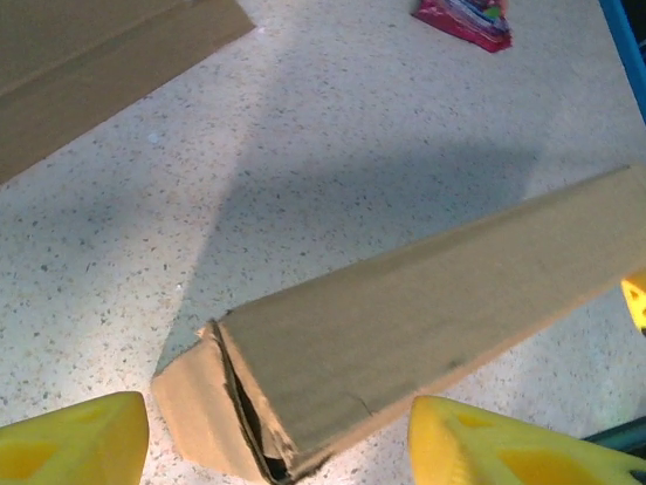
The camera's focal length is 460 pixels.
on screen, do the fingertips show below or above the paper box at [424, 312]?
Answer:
In the picture, the fingertips are below the paper box at [424, 312].
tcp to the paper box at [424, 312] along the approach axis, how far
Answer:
6.9 cm more.
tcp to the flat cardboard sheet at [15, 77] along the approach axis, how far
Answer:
24.7 cm more.
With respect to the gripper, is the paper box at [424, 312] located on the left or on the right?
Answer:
My answer: right.
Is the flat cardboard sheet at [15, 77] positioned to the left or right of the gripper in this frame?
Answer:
Confirmed: left.
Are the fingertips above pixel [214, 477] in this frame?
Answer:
Yes.
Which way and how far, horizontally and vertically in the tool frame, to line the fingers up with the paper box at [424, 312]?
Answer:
The alignment correction needed for the paper box at [424, 312] in the tool frame is 5.2 cm to the right and 2.0 cm down.
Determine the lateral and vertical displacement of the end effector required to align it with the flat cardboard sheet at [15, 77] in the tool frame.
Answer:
It's 17.5 cm to the left and 4.0 cm up in the gripper's frame.
